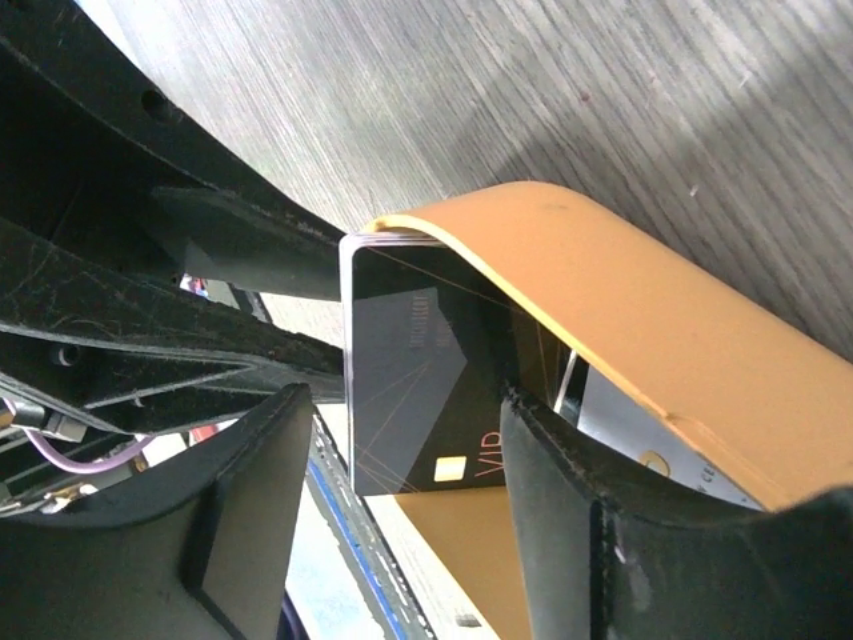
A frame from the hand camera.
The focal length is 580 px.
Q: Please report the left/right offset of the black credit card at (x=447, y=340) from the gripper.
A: Around 11 mm right.
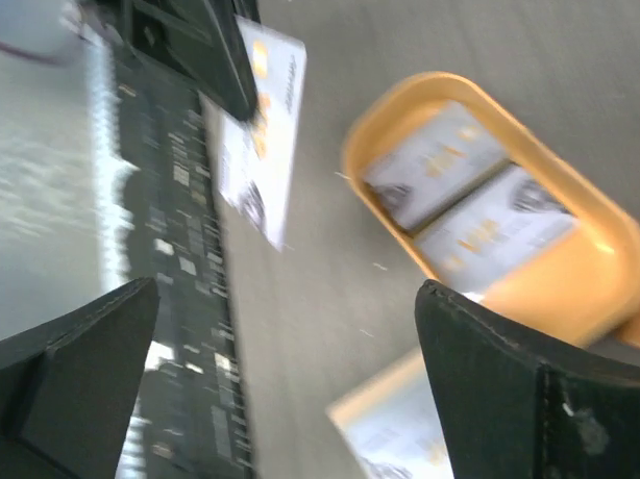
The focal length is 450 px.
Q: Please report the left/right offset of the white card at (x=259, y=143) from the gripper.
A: Around 10 mm left.
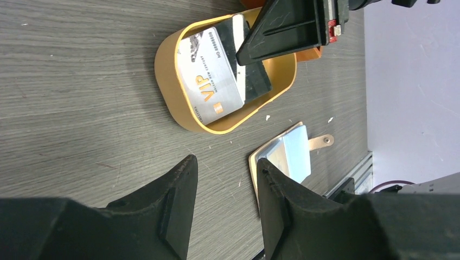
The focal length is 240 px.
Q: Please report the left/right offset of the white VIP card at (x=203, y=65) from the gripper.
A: Around 23 mm left.
